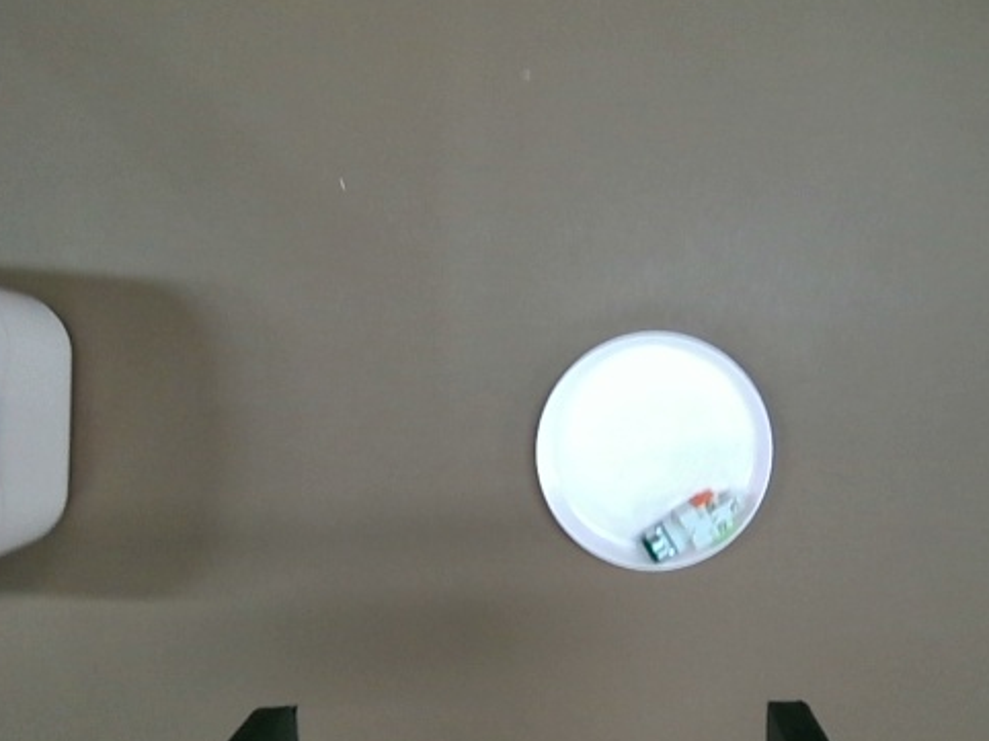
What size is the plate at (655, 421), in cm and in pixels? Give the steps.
Actual span ≈ 18.5 cm
Opposite edges: (654, 331), (654, 569)
Span in the image = 569 - 331 = 238 px
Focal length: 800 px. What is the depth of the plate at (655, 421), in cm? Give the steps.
Depth = focal length * actual span / span in the image = 800 * 18.5 / 238 = 62.2 cm
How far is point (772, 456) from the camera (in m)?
0.636
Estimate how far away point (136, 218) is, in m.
0.620
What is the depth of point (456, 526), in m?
0.637
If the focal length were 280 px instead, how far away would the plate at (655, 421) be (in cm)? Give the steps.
Depth = focal length * actual span / span in the image = 280 * 18.5 / 238 = 21.8 cm
